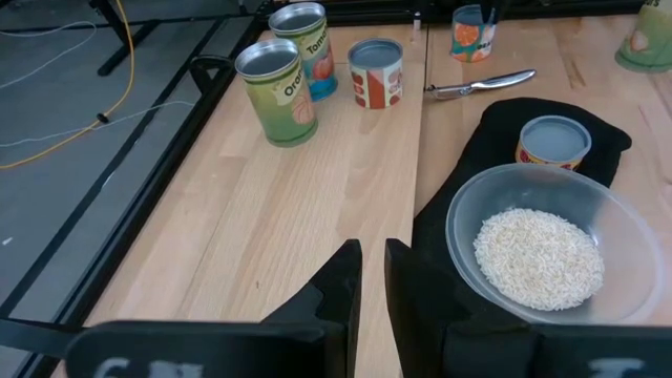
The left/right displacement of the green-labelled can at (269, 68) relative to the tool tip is 8.6 centimeters to the left.
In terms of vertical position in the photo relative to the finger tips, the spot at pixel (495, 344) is further down.
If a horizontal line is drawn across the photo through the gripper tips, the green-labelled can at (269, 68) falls above it.
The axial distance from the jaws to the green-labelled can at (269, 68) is 29.0 centimeters.
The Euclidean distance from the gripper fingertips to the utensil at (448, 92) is 42.3 centimeters.
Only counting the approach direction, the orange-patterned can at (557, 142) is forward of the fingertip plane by 24.8 centimeters.
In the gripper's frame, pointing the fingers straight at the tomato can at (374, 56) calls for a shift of 3.0 centimeters to the right and 7.0 centimeters up.
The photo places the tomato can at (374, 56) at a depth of 39.6 centimeters.
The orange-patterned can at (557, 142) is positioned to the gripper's right.
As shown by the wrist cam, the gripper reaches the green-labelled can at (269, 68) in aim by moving up.
